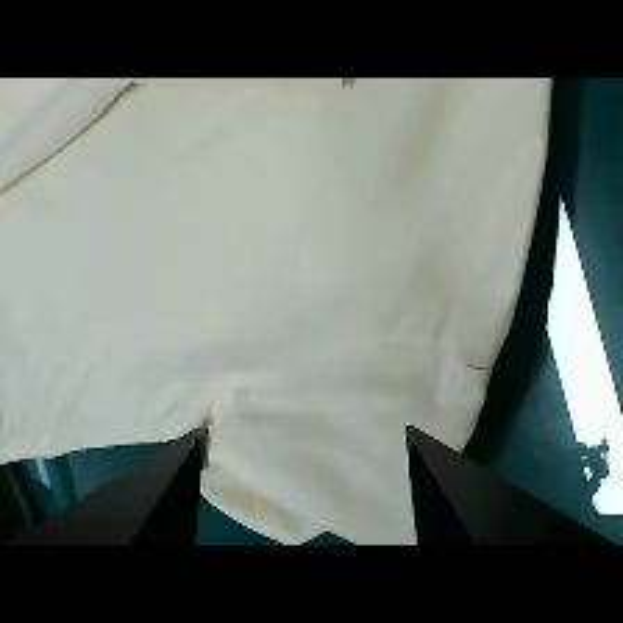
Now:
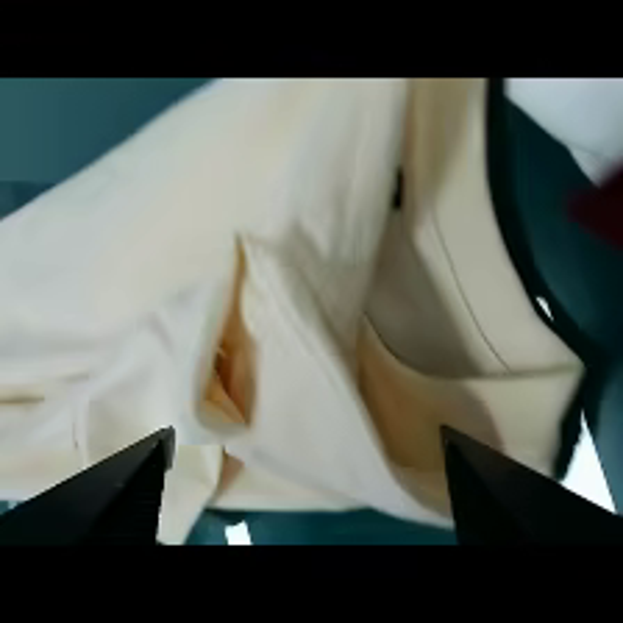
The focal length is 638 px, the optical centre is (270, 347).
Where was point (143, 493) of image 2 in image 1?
on the gripper
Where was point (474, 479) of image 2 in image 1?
on the gripper
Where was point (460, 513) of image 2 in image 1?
on the gripper
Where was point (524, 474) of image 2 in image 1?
on the gripper
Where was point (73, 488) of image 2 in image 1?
on the gripper
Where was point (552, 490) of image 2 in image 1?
on the gripper
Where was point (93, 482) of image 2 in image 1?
on the gripper
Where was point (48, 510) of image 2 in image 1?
on the gripper
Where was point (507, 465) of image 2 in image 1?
on the gripper
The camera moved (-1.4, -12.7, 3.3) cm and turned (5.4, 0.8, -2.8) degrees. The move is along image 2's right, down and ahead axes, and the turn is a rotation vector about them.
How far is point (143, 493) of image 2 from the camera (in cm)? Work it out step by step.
Same point in image 1: it moves with the camera, so can't triangulate
Depth: about 14.9 cm
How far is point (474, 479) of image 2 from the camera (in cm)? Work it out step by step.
Same point in image 1: it moves with the camera, so can't triangulate
Depth: about 13.9 cm
